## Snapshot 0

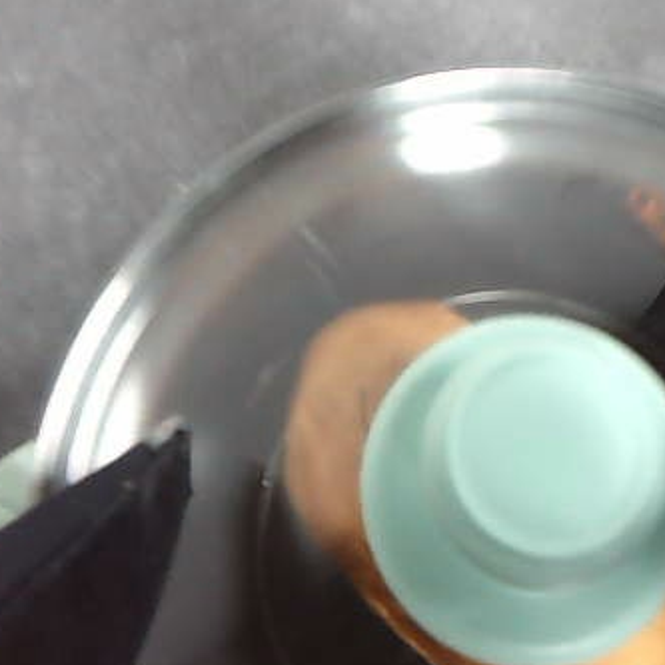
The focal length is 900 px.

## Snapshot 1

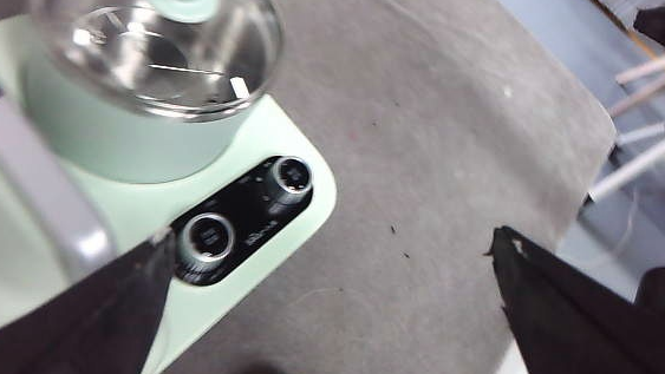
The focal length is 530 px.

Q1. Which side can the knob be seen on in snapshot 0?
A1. right

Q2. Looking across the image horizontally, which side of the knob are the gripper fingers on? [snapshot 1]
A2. right

